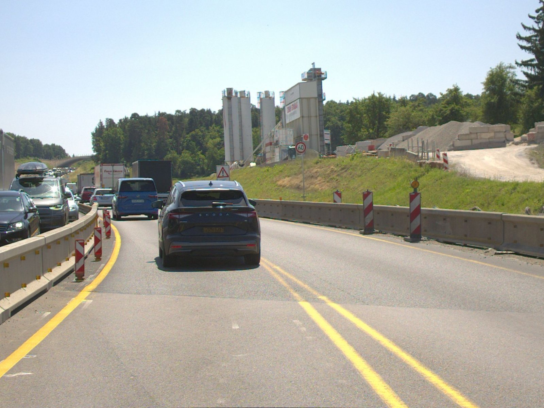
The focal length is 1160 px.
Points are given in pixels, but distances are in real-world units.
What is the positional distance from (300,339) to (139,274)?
8.91m

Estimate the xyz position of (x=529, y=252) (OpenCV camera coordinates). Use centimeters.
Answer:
(515, 96, 2330)

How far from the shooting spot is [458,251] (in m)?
24.6

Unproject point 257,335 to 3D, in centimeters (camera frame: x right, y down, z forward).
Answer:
(-14, 132, 1179)

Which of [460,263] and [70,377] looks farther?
[460,263]

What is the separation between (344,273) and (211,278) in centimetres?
222

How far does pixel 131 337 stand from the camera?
11907mm

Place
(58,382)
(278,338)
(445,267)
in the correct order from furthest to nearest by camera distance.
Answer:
(445,267), (278,338), (58,382)

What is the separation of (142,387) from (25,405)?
3.19 feet

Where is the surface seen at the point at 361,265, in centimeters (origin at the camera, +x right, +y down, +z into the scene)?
(163, 112, 2125)

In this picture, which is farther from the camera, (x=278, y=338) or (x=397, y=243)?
(x=397, y=243)

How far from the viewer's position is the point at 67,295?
16568 mm

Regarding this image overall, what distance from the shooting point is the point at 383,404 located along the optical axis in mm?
8065

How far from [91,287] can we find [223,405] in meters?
10.3

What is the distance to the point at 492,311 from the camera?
45.2 ft

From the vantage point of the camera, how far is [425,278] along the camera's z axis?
18394 millimetres

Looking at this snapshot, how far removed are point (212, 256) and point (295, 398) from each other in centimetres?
1197

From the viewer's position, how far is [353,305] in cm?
1467

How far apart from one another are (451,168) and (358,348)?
199 ft

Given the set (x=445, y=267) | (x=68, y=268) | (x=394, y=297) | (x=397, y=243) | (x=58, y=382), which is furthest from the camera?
(x=397, y=243)

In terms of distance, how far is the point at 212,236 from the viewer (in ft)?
66.5

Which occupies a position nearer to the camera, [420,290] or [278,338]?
[278,338]

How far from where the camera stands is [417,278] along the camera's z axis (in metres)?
18.4
